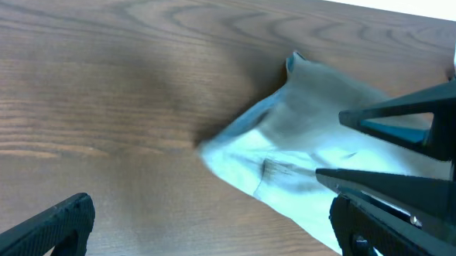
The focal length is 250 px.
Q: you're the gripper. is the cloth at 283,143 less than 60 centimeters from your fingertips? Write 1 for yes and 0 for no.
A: 1
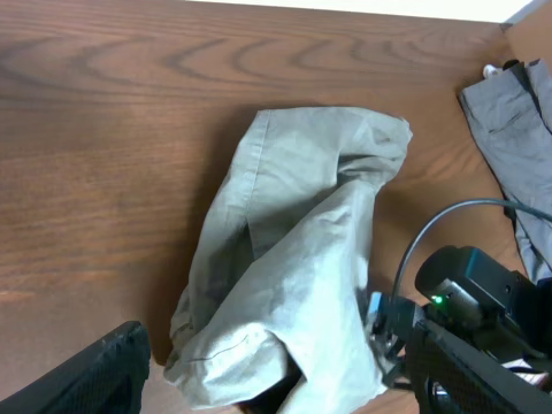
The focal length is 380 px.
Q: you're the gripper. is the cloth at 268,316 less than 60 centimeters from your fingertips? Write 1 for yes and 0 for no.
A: 1
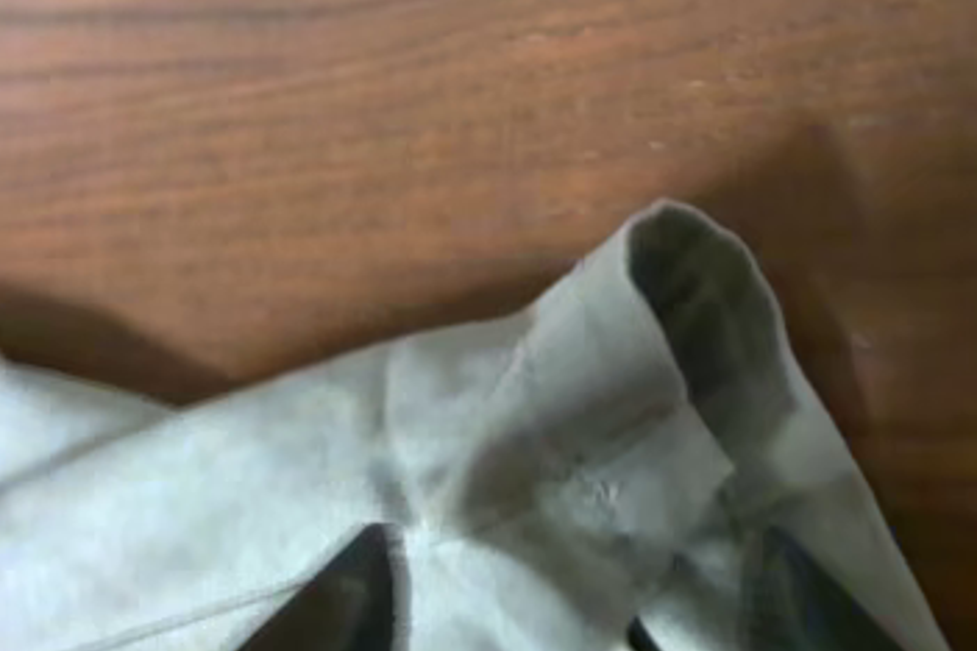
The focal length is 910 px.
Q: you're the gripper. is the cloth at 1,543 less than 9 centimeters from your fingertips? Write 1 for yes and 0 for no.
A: 0
